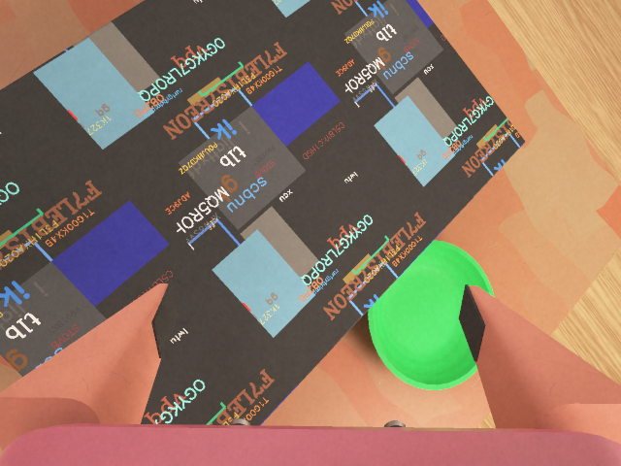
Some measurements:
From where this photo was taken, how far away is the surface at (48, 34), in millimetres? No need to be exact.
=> 252 millimetres.
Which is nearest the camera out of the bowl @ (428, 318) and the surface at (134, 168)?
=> The surface at (134, 168).
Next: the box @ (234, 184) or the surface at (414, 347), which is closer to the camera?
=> The box @ (234, 184).
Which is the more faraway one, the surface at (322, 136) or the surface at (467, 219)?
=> The surface at (467, 219).
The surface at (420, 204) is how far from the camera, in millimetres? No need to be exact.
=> 241 millimetres.
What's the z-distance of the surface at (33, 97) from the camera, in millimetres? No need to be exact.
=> 191 millimetres.
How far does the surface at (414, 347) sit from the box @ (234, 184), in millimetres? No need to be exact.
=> 153 millimetres.
